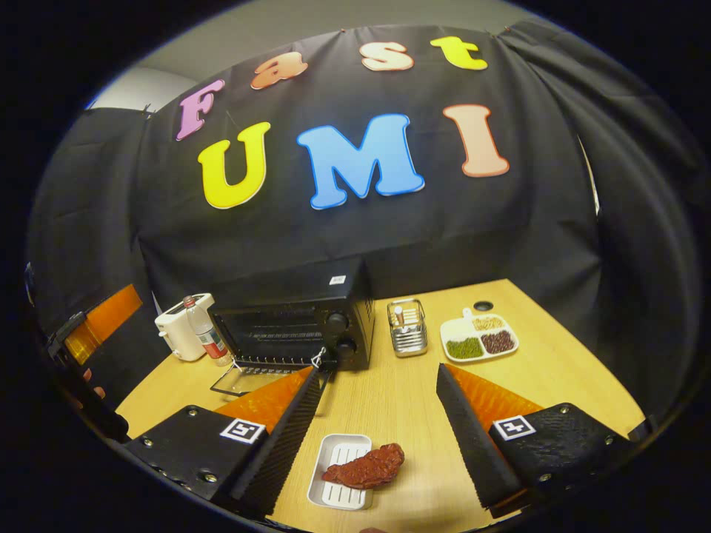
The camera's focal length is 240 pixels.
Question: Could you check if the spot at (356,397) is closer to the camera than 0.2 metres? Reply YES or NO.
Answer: NO

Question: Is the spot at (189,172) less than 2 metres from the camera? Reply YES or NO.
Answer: YES

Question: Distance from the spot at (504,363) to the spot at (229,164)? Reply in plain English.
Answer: Best guess: 1.018 metres.

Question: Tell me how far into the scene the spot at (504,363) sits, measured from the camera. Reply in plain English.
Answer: The spot at (504,363) sits about 0.344 metres away.

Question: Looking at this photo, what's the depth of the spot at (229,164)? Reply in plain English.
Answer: 0.693 metres.

